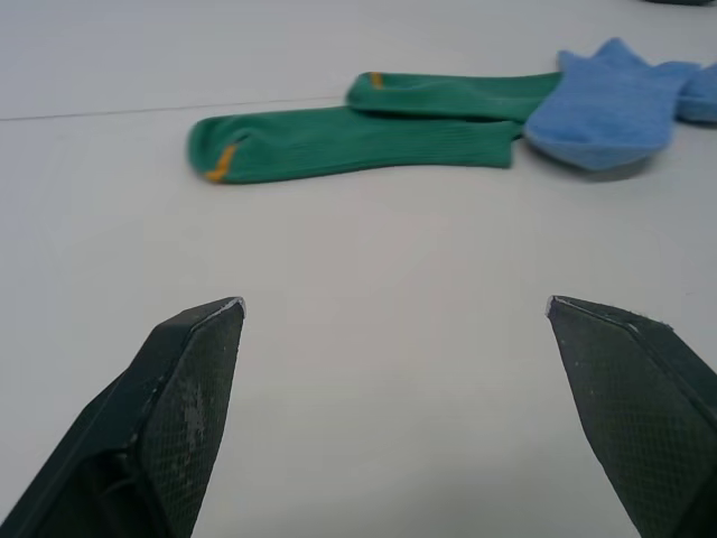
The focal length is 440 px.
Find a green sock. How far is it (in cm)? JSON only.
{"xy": [489, 98], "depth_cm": 32.5}
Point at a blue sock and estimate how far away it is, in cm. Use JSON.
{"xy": [698, 98], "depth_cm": 31.2}
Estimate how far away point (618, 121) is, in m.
0.289
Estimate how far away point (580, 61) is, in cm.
37.1
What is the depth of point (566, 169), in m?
0.271
